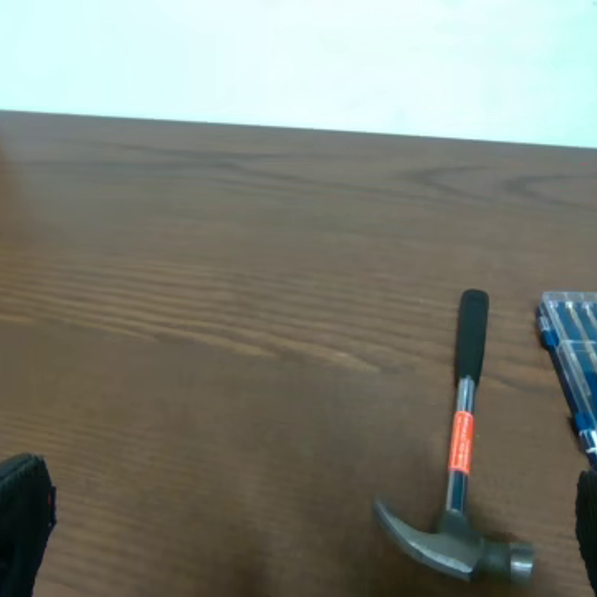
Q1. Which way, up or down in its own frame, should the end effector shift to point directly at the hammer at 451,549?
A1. down

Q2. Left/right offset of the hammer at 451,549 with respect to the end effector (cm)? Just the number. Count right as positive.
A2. 5.4

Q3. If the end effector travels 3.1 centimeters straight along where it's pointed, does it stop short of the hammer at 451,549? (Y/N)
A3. Y.

